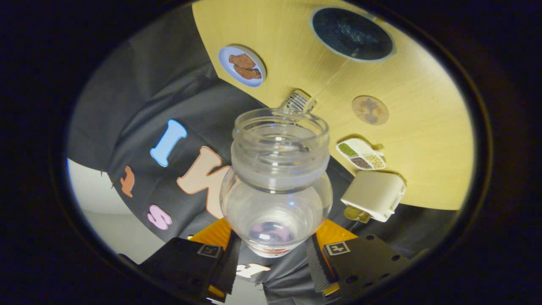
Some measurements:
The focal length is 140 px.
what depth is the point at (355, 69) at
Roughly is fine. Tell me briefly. The estimated depth of the point at (355, 69) from the camera is 17 cm.
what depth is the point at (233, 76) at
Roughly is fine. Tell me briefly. The estimated depth of the point at (233, 76) from the camera is 39 cm.
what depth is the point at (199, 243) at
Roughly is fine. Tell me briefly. The estimated depth of the point at (199, 243) from the camera is 7 cm.
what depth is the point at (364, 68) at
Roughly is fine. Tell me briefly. The estimated depth of the point at (364, 68) from the camera is 15 cm.
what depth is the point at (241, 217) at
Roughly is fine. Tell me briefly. The estimated depth of the point at (241, 217) from the camera is 8 cm.
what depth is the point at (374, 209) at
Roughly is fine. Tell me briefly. The estimated depth of the point at (374, 209) from the camera is 29 cm.
